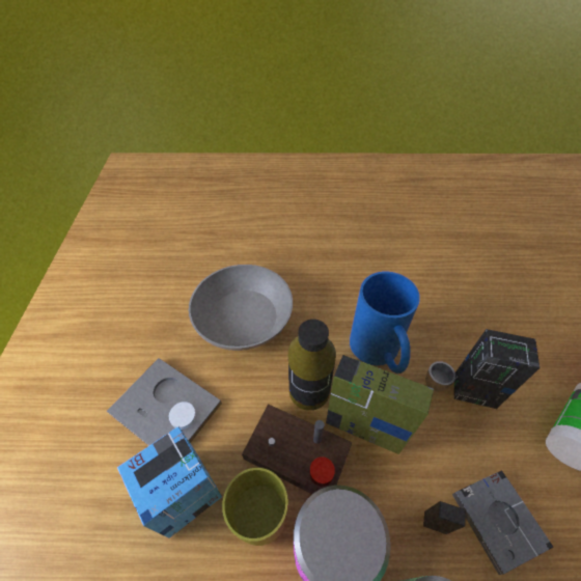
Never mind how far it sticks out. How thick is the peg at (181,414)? 3.0 cm
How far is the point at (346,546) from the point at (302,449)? 13.4 cm
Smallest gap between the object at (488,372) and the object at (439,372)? 0.5 cm
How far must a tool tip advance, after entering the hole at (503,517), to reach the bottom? 0.6 cm
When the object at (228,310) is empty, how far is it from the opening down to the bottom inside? 3.2 cm
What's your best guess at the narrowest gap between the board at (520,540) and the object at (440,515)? 1.8 cm
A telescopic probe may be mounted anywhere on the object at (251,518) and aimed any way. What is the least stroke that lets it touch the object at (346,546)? 1.2 cm
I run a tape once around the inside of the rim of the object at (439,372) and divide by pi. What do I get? 2.7 cm
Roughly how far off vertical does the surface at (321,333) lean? 89 degrees
